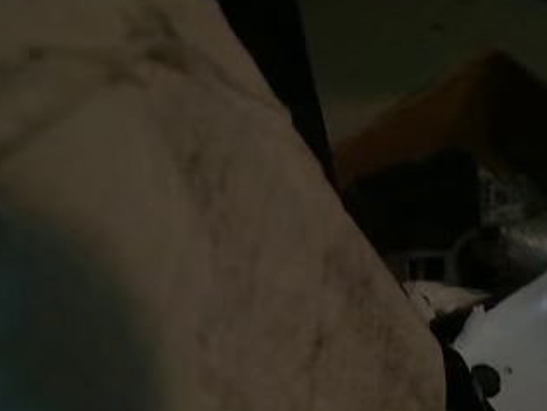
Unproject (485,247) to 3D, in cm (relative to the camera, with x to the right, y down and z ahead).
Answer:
(24.4, 4.9, 78.9)

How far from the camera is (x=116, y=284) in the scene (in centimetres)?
8.1

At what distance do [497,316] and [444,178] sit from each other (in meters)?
0.275

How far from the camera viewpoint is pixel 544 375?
63.3cm

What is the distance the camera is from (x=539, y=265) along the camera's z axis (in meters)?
0.738

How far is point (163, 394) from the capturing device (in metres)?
0.080

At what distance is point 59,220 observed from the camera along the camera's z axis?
0.260 feet

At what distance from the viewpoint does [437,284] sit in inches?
30.78

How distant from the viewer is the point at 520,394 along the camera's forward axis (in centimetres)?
61.9

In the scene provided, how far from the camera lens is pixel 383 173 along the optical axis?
88.6cm

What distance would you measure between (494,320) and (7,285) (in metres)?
0.645

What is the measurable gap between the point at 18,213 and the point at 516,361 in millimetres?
638

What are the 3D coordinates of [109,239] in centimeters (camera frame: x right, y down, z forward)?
(-1.9, 0.4, 8.2)

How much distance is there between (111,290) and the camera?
0.264ft

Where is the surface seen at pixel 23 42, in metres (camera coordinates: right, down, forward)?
(-0.030, -0.019, 0.088)

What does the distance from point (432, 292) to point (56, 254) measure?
72.9cm
